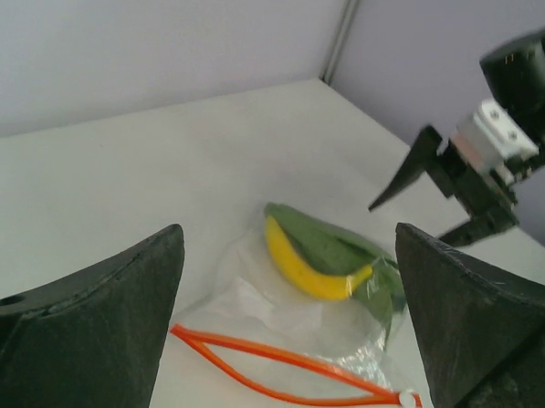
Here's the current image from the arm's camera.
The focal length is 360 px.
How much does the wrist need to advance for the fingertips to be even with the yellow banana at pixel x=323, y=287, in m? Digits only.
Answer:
0.110
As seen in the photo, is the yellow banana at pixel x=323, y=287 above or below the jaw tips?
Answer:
below
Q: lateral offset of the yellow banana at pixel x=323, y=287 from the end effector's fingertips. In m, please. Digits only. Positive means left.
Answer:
-0.039
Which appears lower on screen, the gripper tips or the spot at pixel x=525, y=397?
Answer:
the spot at pixel x=525, y=397
